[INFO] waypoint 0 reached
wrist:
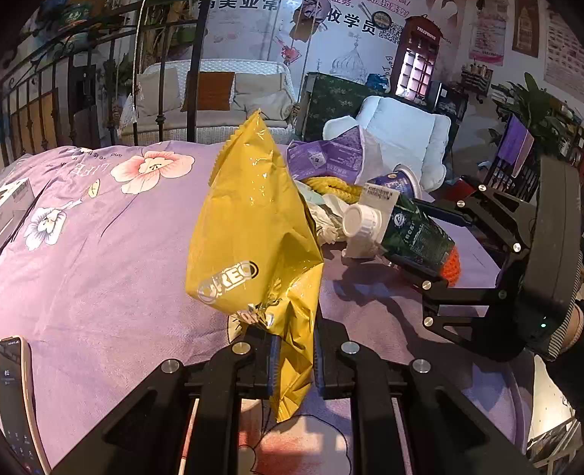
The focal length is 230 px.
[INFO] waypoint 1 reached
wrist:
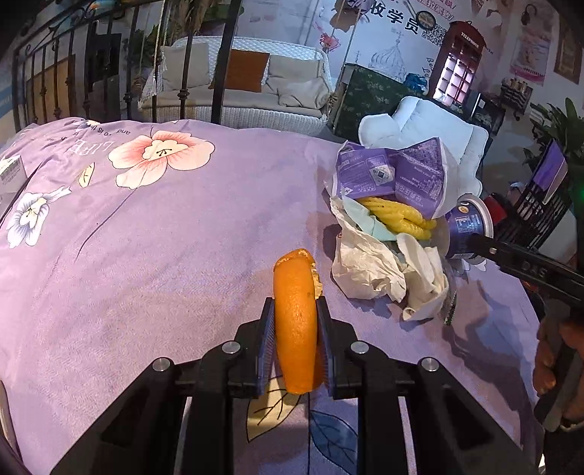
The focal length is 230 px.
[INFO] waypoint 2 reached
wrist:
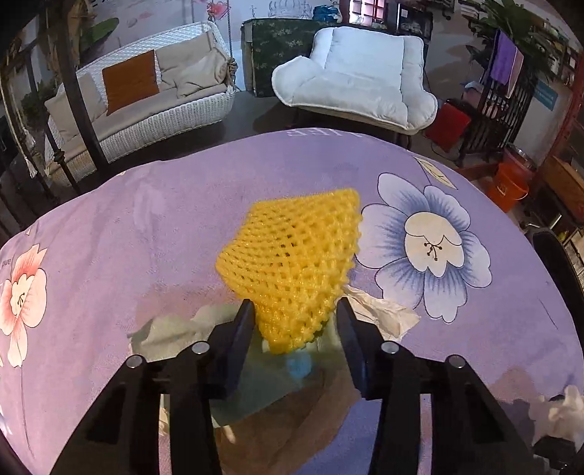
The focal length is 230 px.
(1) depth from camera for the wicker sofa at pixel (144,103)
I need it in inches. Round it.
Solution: 35 inches
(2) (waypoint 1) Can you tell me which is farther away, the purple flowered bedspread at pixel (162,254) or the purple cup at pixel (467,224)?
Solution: The purple cup
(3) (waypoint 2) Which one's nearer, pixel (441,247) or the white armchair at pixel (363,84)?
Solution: Pixel (441,247)
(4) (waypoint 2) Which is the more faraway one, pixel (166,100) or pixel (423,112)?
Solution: Pixel (166,100)
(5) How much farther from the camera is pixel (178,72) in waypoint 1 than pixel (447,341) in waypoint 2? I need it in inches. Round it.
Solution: 39 inches
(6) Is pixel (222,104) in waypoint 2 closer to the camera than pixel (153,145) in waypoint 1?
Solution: No
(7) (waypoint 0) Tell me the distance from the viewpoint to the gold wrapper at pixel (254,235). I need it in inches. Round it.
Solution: 3 inches
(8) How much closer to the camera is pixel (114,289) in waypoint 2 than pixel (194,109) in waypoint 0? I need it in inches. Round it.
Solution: 21 inches
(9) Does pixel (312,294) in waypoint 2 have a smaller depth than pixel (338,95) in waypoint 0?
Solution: Yes
